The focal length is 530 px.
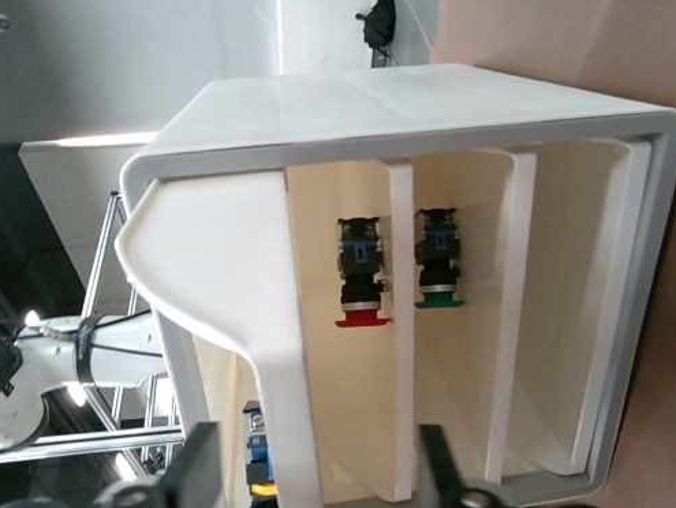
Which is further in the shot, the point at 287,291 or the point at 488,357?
the point at 488,357

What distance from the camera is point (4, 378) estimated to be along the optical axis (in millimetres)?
740

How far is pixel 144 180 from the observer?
0.829 ft

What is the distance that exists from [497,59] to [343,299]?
30.8 centimetres

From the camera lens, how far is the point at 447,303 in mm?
416

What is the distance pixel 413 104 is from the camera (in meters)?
0.333

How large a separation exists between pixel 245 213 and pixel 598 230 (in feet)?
0.768

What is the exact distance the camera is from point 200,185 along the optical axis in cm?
24.5

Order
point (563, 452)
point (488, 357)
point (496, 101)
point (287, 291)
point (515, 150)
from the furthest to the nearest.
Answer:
1. point (563, 452)
2. point (488, 357)
3. point (496, 101)
4. point (515, 150)
5. point (287, 291)

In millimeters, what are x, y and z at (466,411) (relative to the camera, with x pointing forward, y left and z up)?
(421, -104, -127)

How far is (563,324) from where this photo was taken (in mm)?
384

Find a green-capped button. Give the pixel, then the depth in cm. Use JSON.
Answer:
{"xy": [437, 262], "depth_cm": 41.9}

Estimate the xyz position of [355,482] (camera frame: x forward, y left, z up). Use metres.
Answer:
(0.401, -0.014, -0.176)

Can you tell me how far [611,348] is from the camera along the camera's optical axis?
337 mm

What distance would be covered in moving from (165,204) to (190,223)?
29 millimetres

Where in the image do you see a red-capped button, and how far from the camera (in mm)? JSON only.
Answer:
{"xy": [359, 281], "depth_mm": 381}

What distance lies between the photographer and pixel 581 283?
14.02 inches

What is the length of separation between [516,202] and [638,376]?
0.510 feet

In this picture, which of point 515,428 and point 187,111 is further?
point 515,428
